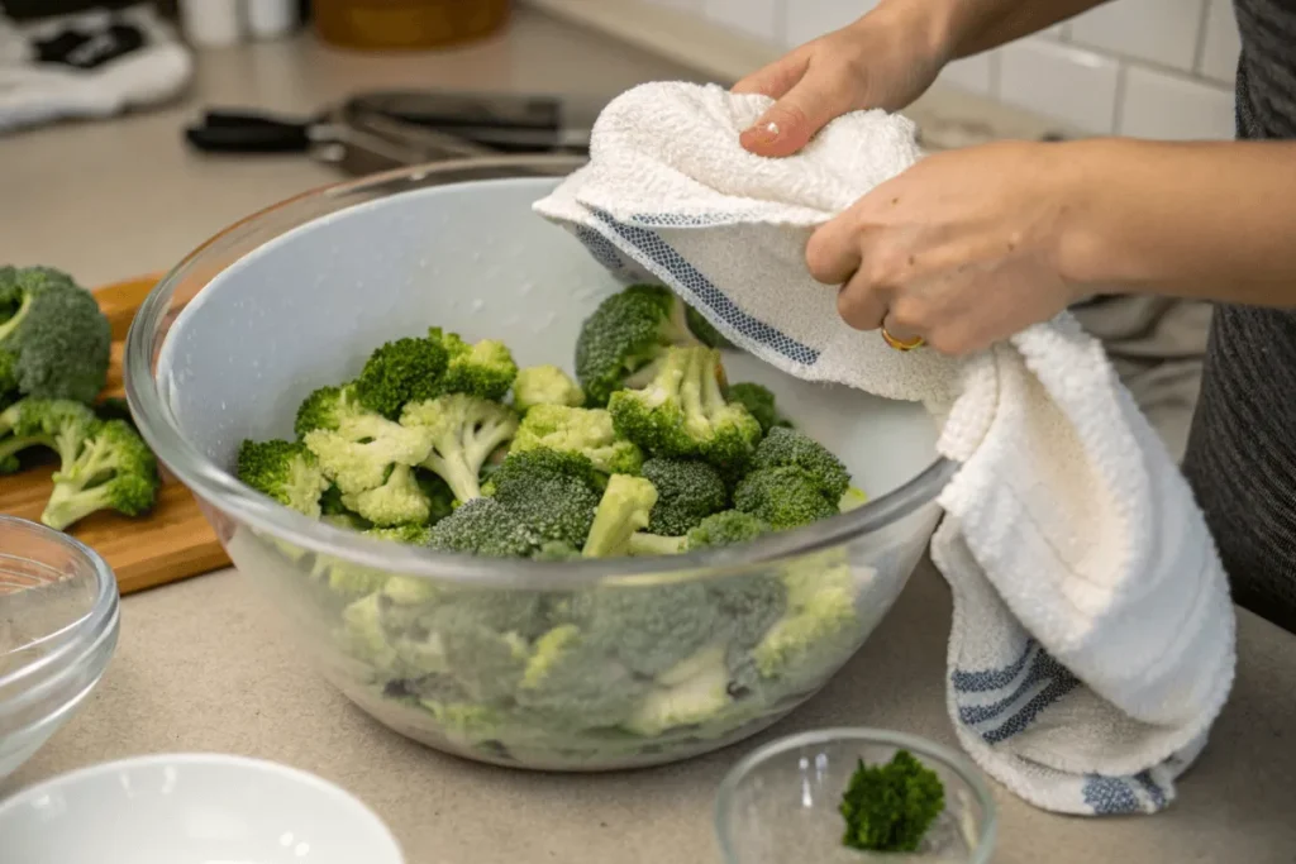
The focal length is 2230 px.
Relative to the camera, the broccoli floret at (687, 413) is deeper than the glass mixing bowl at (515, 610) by 16.7 cm.
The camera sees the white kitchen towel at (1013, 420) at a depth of 82.7 cm.
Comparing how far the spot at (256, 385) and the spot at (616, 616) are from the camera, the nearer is the spot at (616, 616).
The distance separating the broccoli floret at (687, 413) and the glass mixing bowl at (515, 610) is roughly 19.4 cm.
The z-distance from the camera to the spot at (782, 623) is 83.7 cm.
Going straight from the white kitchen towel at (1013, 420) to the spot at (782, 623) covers 11.4 cm.
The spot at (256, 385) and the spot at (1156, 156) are 42.9 cm apart.
